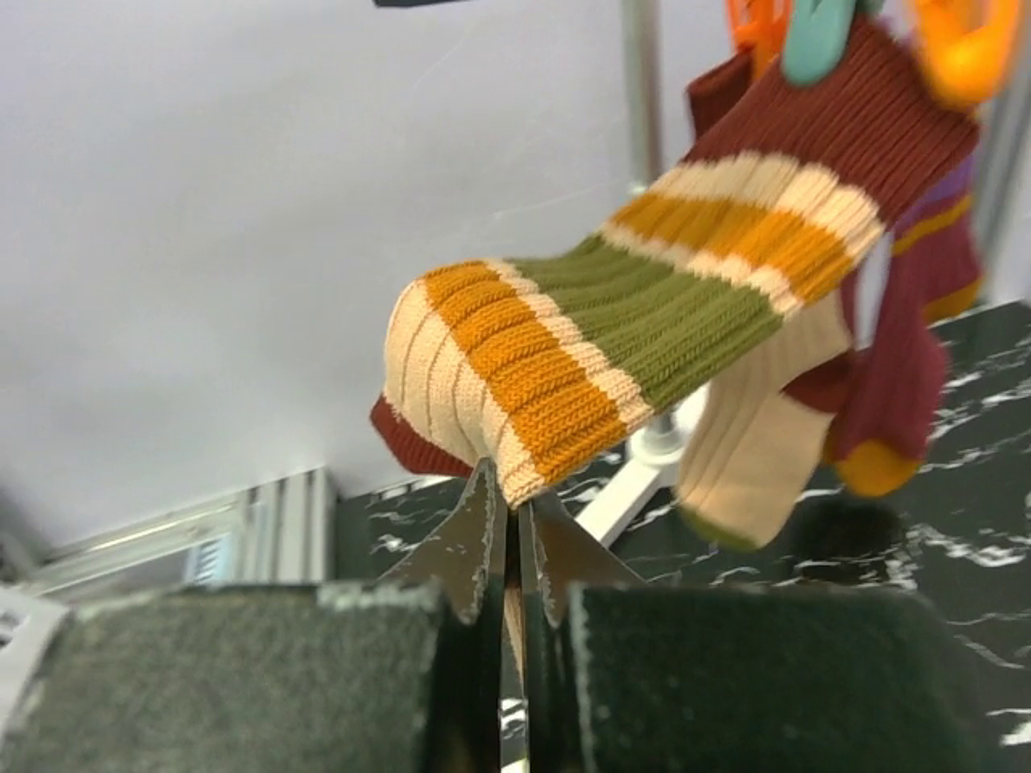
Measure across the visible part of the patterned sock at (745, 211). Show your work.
Actual span ≈ 13.7 cm
Edge pixels: (413, 430), (927, 92)
Apparent span = √((927 − 413)² + (430 − 92)²) = 615 px
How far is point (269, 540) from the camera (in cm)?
57.9
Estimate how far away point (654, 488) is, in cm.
53.6
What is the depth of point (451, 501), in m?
0.579
